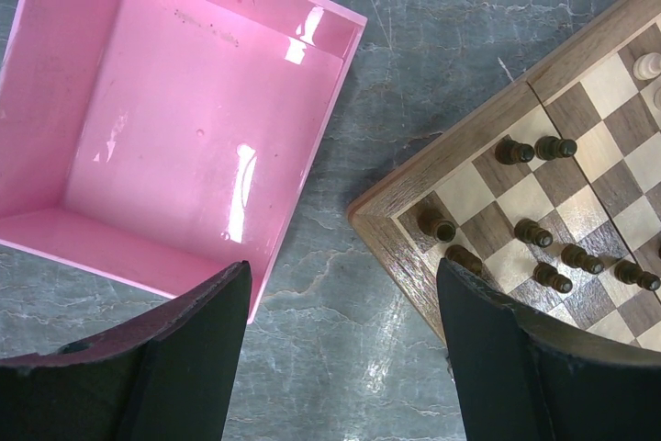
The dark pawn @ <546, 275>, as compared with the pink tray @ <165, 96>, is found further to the right in the image.
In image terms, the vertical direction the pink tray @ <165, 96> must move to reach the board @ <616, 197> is down.
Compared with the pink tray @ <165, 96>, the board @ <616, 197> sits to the right in the photo.
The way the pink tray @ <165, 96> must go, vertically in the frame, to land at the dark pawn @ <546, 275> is down.
